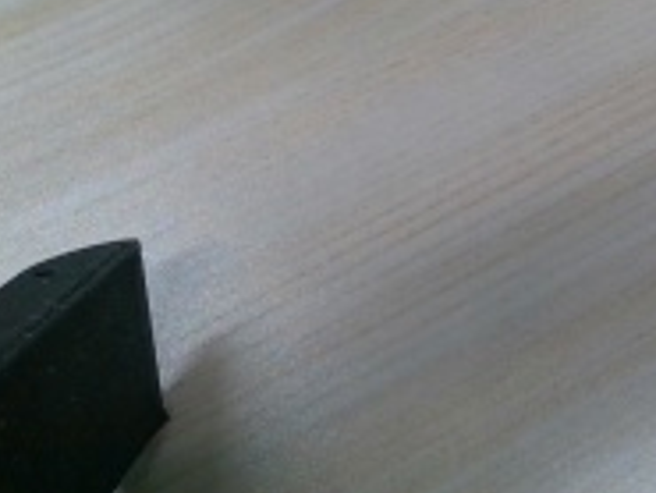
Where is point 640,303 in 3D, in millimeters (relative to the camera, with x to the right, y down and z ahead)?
(43, 8, 100)

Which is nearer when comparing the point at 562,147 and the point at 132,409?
the point at 132,409

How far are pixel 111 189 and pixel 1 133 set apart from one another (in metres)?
0.021

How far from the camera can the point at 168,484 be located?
10.0cm

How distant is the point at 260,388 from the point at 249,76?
0.050m

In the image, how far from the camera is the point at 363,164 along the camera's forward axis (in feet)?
0.378

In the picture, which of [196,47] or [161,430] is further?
[196,47]

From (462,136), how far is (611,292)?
0.033 metres

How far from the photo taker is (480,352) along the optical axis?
0.101m

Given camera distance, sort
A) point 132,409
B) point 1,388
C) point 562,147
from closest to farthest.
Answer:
point 1,388
point 132,409
point 562,147

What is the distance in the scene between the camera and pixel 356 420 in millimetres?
100

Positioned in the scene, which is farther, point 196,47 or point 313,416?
point 196,47

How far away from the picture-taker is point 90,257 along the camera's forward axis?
8.4cm

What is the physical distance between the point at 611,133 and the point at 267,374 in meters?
0.061

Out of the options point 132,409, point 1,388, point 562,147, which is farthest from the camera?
point 562,147

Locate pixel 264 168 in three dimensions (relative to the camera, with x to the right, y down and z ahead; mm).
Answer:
(-9, -12, 118)

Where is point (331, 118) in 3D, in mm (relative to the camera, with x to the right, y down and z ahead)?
(1, -20, 120)

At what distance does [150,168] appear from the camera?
0.120 meters

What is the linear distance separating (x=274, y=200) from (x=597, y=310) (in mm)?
49

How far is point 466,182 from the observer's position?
0.112 m

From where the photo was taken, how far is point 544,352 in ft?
0.326

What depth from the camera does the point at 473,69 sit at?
12.0 centimetres
